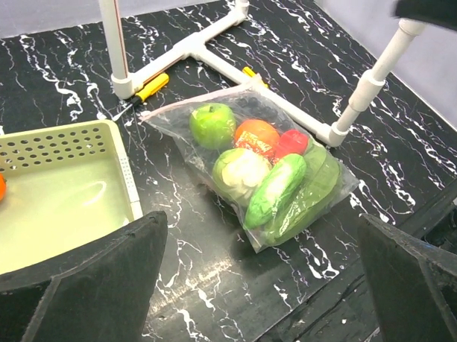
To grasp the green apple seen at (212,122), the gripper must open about 2.9 inches.
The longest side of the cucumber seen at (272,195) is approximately 5.1 inches.
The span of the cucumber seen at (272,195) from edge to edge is 1.7 inches.
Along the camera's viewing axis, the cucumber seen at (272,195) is 16.8 inches out.
